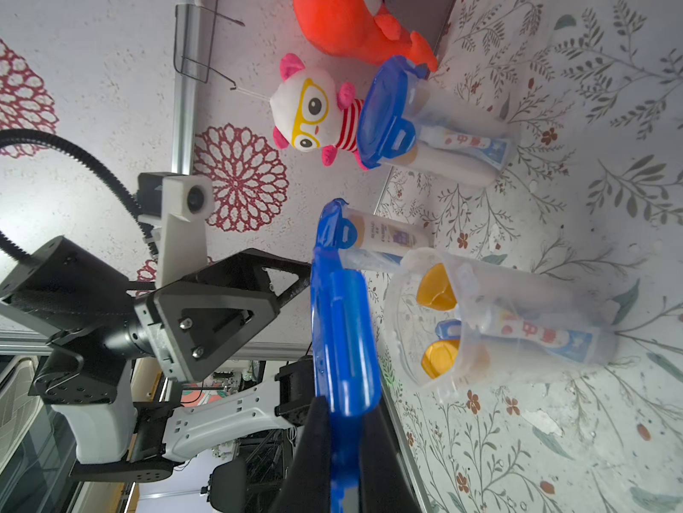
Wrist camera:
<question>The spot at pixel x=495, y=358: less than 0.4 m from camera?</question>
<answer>yep</answer>
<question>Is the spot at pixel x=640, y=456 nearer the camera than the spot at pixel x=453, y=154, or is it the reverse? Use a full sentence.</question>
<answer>Between the spot at pixel x=640, y=456 and the spot at pixel x=453, y=154, the lens is nearest to the spot at pixel x=640, y=456.</answer>
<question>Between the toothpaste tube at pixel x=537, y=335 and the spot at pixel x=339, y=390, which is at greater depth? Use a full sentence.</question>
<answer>Comparing how far the toothpaste tube at pixel x=537, y=335 and the spot at pixel x=339, y=390 are from the camera, the farther is the toothpaste tube at pixel x=537, y=335.</answer>
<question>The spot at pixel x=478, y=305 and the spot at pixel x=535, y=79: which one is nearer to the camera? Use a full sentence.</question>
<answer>From the camera's viewpoint, the closer of the spot at pixel x=478, y=305 and the spot at pixel x=535, y=79 is the spot at pixel x=478, y=305.</answer>
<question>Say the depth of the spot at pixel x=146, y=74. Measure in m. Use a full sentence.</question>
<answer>Looking through the camera, the spot at pixel x=146, y=74 is about 0.458 m away.</answer>
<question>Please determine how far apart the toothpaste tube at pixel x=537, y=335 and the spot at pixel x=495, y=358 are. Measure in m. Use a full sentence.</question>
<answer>The spot at pixel x=495, y=358 lies at a distance from the toothpaste tube at pixel x=537, y=335 of about 0.030 m.</answer>
